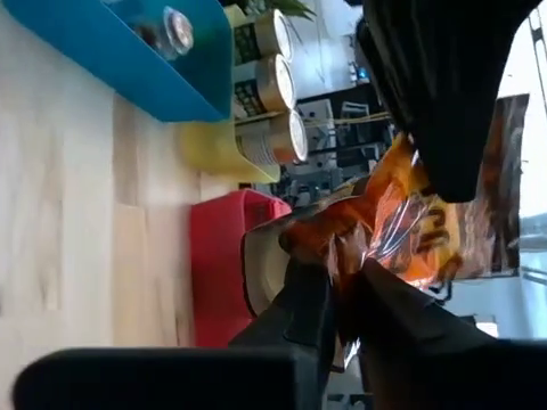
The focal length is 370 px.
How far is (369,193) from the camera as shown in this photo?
0.358 ft

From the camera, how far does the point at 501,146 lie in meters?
0.126

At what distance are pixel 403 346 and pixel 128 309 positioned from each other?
0.277m

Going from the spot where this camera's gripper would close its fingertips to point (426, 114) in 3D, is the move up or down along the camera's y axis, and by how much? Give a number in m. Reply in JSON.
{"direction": "up", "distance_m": 0.048}

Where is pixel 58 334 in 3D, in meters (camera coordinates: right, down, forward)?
(-0.132, 0.080, 0.240)

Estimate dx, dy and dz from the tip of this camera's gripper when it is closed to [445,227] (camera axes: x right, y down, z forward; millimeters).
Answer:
(45, -11, 28)

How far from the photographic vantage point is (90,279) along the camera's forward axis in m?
0.268

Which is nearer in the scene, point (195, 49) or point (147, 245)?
point (147, 245)

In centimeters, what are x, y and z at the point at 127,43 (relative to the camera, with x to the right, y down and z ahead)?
(-9.8, -10.9, 25.9)

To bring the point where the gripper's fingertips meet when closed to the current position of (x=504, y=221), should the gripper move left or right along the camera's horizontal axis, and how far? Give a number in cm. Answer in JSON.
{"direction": "right", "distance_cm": 7.1}

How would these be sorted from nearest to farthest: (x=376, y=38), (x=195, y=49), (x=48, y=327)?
(x=376, y=38) → (x=48, y=327) → (x=195, y=49)

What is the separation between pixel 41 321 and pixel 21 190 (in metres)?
0.078

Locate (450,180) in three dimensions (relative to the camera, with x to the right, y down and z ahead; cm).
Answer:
(6.1, -0.8, 12.3)

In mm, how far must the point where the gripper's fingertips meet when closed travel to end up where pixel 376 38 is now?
73

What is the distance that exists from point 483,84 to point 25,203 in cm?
24.6

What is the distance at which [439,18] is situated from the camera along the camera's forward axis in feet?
0.333

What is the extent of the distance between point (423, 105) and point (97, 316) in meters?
0.255

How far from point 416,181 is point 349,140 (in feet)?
11.673

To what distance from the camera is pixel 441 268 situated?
0.453ft

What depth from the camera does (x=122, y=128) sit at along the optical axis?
320 mm

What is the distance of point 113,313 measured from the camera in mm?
283

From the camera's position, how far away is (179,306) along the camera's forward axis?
0.363 m

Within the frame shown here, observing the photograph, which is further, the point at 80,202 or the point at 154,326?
the point at 154,326

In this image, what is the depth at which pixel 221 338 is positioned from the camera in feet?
1.198

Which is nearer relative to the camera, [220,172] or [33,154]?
[33,154]

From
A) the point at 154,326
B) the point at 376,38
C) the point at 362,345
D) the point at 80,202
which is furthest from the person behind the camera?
the point at 154,326

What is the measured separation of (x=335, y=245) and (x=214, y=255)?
0.295 metres
